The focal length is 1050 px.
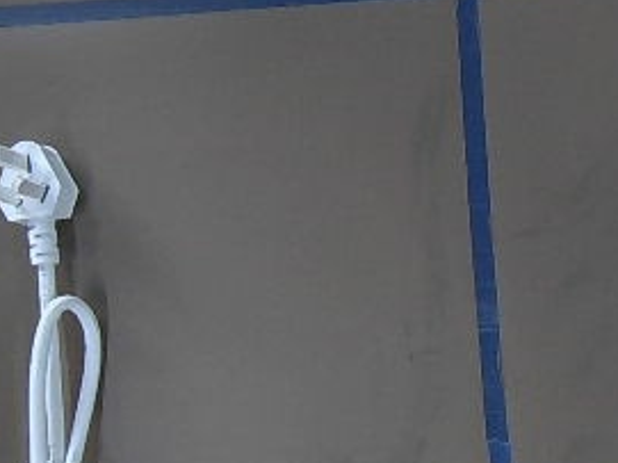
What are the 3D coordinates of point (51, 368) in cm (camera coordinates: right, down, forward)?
(-11.6, 6.3, 50.3)

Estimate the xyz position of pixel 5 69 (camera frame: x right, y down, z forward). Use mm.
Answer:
(-139, -75, 527)

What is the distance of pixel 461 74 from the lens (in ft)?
1.614

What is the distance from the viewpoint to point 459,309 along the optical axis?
0.482m

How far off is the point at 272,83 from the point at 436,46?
78 millimetres

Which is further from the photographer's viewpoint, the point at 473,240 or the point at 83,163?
the point at 83,163

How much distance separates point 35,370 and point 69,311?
0.105 feet

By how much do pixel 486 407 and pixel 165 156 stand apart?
190 mm

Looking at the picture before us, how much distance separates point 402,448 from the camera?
18.89 inches

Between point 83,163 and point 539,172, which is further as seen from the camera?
point 83,163

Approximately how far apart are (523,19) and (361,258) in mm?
135

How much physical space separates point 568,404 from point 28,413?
251mm

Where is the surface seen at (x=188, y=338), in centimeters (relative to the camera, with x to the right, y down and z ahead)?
(-5.5, 5.0, 50.2)

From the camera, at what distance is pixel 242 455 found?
0.492 metres

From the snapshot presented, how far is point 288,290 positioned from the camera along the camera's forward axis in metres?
0.496

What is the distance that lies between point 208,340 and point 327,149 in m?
0.104

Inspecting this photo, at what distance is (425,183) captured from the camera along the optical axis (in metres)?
0.490

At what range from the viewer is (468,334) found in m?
0.480

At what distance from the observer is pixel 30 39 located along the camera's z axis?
52.7cm

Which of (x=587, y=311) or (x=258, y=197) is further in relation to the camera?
(x=258, y=197)

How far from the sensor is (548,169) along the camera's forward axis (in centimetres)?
48.1
